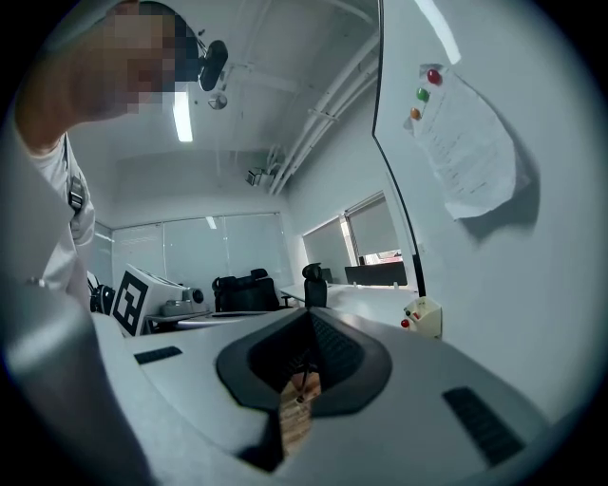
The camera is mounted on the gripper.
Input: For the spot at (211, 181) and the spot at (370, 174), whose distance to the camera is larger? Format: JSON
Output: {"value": "spot at (211, 181)"}
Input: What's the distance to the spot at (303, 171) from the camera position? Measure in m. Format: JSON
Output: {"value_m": 2.56}
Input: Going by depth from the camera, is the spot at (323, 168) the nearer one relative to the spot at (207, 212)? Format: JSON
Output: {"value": true}
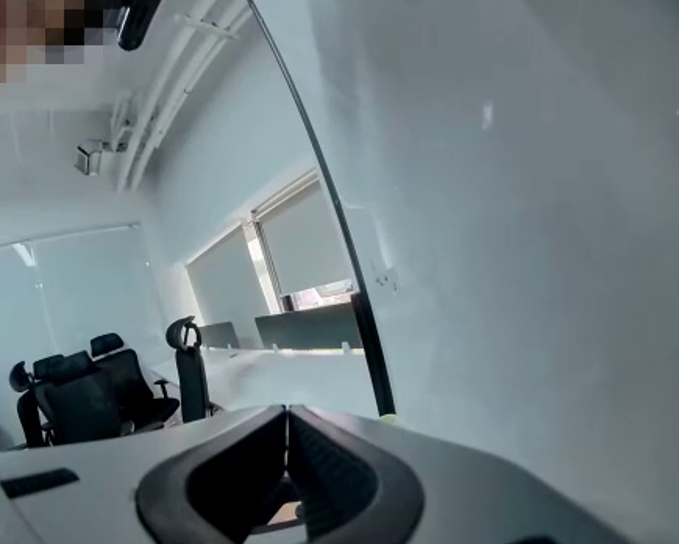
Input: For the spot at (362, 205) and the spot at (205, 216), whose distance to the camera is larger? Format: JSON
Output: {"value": "spot at (205, 216)"}
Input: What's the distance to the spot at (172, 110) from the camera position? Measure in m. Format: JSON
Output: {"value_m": 1.35}
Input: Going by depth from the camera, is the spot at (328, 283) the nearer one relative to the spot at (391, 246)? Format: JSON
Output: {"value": false}
